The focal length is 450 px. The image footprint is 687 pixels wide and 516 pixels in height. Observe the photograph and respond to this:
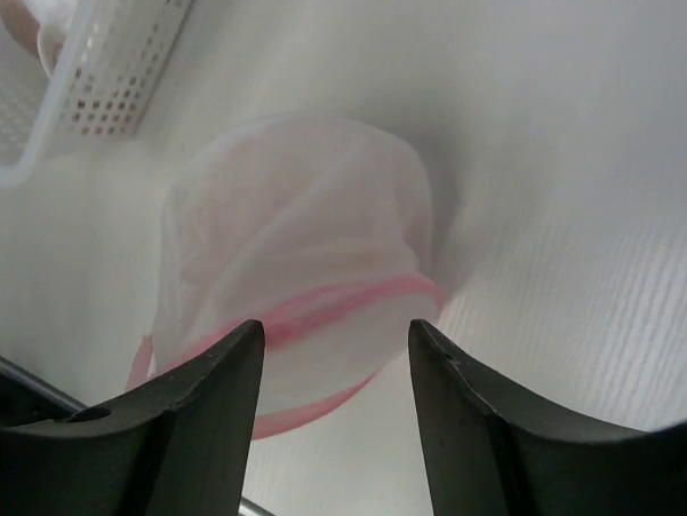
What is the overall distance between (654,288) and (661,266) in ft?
0.043

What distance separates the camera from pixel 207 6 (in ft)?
1.107

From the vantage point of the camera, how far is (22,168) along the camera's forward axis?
285mm

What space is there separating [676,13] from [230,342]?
0.893 feet

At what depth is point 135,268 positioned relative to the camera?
0.399m

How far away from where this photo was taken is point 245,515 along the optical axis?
38.2 centimetres

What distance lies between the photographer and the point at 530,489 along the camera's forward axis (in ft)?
0.180

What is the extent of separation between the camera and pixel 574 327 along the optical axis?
264mm

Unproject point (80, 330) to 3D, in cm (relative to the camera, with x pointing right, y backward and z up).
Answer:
(-26.0, -43.8, -7.1)

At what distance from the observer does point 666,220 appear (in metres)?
0.239

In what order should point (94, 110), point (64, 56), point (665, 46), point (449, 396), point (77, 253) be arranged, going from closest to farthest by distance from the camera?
point (449, 396)
point (665, 46)
point (64, 56)
point (94, 110)
point (77, 253)

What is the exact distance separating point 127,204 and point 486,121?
30.4 cm

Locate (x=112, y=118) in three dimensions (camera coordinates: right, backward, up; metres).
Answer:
(-0.175, -0.338, 0.105)

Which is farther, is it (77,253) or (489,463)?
(77,253)

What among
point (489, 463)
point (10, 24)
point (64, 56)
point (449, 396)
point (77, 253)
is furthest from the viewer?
point (77, 253)

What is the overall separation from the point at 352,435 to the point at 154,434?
0.289 m

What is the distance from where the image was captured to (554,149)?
0.257 metres

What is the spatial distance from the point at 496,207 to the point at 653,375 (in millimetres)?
130

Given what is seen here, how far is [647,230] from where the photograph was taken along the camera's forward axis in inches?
9.58

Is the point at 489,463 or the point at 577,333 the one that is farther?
the point at 577,333

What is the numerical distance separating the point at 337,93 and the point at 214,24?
11.7cm

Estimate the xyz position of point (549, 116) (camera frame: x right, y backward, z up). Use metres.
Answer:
(0.118, -0.256, 0.081)

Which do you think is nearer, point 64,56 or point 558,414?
point 558,414
